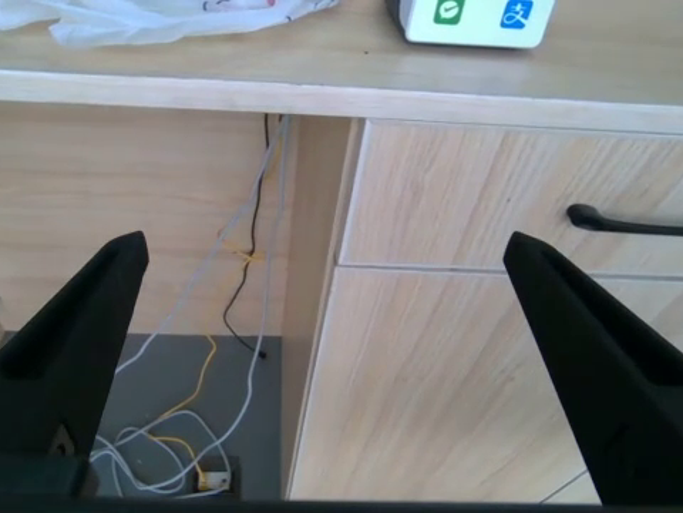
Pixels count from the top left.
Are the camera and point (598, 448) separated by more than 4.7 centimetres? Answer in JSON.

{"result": true}

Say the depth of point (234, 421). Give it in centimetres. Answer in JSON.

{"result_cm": 106.7}

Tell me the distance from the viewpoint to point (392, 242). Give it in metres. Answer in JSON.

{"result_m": 0.373}

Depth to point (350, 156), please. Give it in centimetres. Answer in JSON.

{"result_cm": 30.8}

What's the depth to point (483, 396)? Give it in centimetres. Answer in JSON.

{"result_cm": 58.5}

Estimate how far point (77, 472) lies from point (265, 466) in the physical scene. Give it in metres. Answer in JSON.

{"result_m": 1.070}

